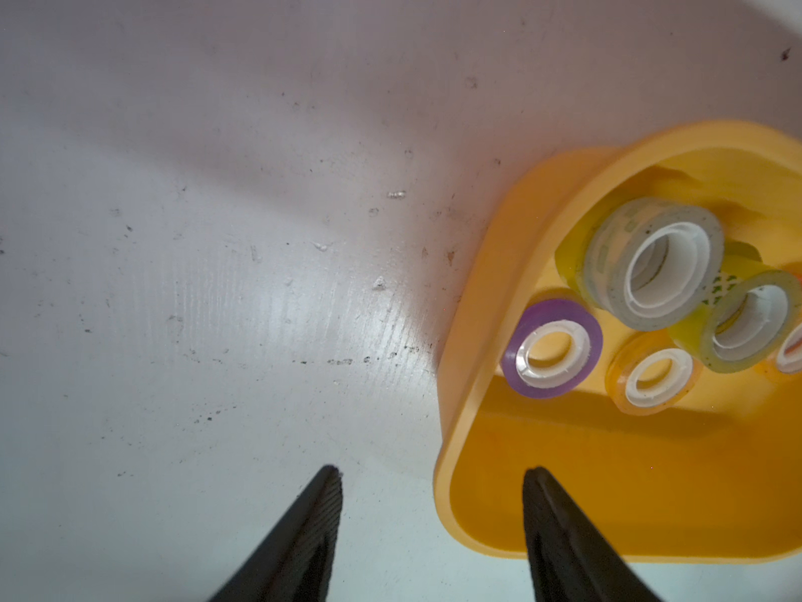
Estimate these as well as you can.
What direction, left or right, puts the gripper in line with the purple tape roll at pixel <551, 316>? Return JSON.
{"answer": "right"}
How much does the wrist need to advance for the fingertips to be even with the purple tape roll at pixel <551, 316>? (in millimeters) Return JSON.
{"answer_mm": 81}
